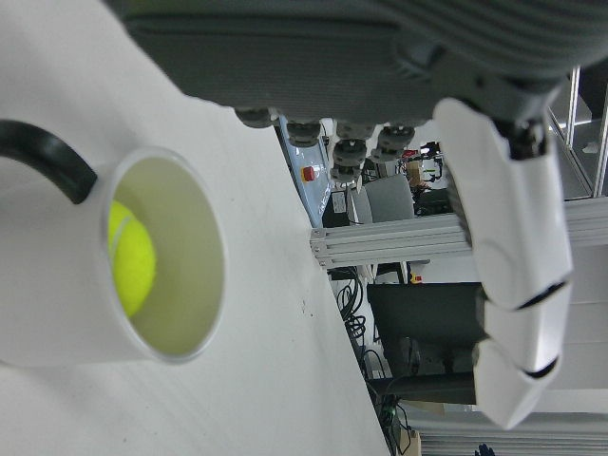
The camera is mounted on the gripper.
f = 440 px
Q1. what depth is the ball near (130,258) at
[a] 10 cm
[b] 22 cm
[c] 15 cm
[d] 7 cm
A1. [b]

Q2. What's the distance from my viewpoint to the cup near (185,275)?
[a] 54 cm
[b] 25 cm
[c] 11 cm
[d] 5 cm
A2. [b]

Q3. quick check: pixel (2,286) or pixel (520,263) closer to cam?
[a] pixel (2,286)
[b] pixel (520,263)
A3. [b]

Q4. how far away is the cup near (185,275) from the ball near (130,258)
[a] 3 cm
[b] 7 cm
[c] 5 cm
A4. [a]

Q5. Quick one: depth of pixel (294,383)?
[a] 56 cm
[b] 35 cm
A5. [a]

